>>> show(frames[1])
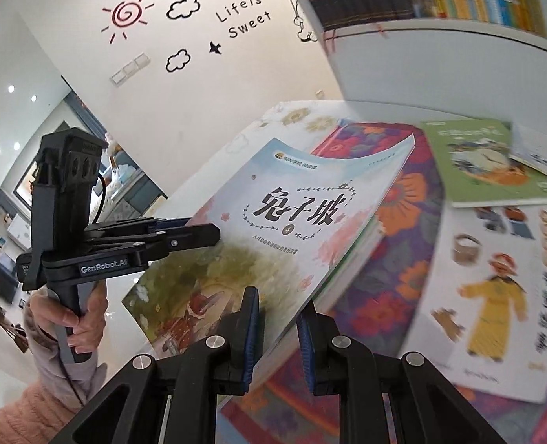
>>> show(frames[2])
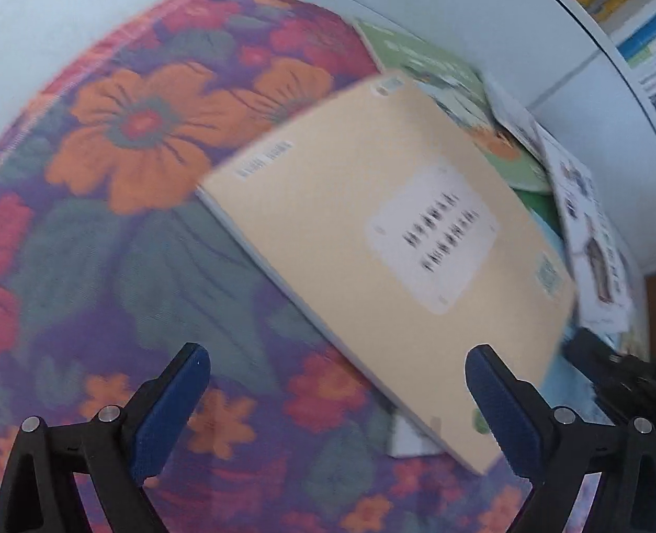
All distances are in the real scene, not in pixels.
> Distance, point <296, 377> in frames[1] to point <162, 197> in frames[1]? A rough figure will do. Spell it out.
one hundred forty-nine centimetres
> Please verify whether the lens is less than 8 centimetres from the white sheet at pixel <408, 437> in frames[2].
no
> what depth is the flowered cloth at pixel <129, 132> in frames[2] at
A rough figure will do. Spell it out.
fourteen centimetres
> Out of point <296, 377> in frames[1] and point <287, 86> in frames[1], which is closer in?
point <296, 377> in frames[1]
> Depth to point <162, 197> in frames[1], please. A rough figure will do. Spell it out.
one hundred forty-five centimetres
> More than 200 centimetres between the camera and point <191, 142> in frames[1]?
no
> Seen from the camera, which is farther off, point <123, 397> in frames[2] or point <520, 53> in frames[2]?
point <520, 53> in frames[2]
